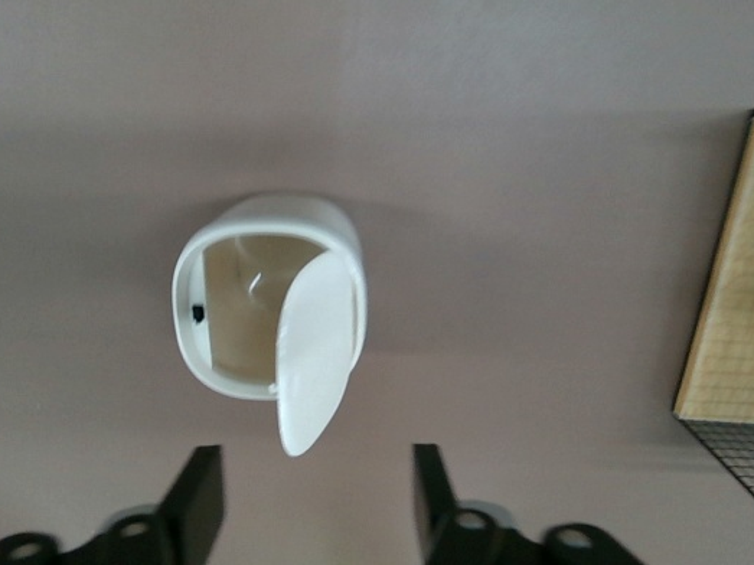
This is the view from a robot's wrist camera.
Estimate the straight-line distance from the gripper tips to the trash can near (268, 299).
That's about 34.5 centimetres.
